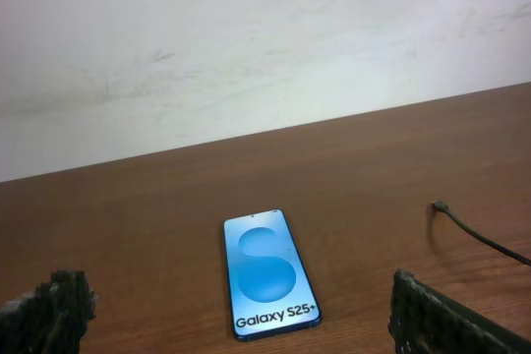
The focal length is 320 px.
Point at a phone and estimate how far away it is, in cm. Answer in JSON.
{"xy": [275, 309], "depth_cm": 27.4}
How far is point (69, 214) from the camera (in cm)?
47.3
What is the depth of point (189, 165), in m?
0.552
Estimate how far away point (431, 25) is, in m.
0.566
